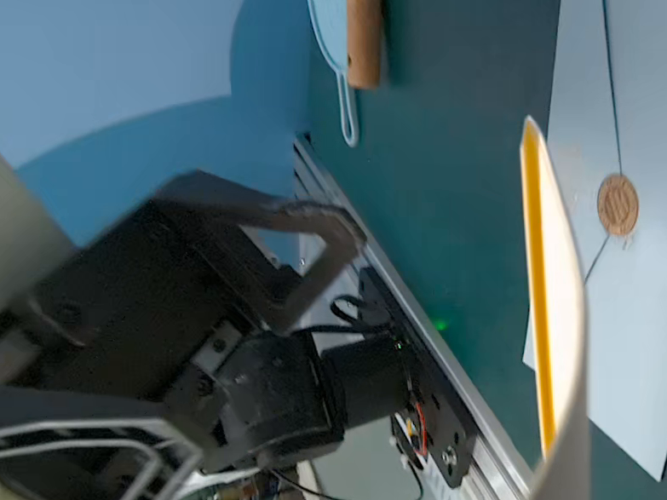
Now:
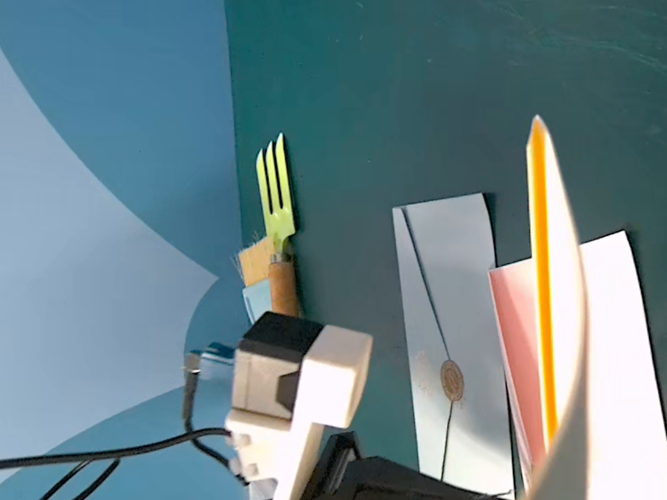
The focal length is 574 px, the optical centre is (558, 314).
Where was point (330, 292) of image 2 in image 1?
[432, 14]
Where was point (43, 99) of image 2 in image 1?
out of view
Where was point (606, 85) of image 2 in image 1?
out of view
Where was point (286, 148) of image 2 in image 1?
out of view
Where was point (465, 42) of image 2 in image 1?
out of view
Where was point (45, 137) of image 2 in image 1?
out of view
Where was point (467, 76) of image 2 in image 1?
out of view
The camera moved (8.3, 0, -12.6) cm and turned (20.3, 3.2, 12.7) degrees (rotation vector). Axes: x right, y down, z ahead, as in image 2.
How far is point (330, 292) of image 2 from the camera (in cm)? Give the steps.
In image 1: (432, 14)
Lens distortion: small, but non-square pixels can throw off triangulation
Depth by eye ≈ 50.7 cm
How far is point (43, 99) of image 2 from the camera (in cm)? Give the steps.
In image 1: out of view, so can't triangulate
Depth by eye ≈ 55.8 cm
